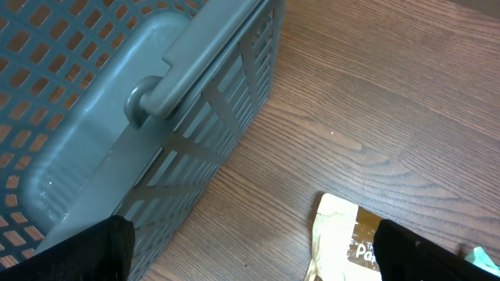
### how far to the grey plastic basket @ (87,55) from the fingertips
Roughly is fine.
roughly 37 centimeters

